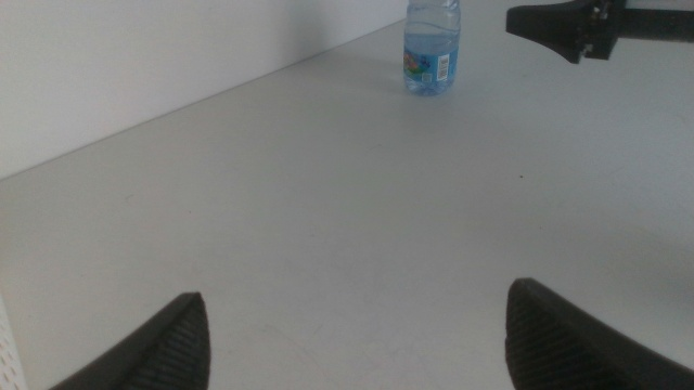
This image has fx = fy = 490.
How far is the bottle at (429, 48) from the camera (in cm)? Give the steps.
Physical size: about 6.3 cm
Edges: (403, 48), (458, 48)
Size in the image = 458 - 403 = 55 px
Depth = focal length * physical size / size in the image = 490 * 6.3 / 55 = 56.1 cm
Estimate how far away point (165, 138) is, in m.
0.602
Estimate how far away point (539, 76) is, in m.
0.627
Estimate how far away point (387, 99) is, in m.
0.621
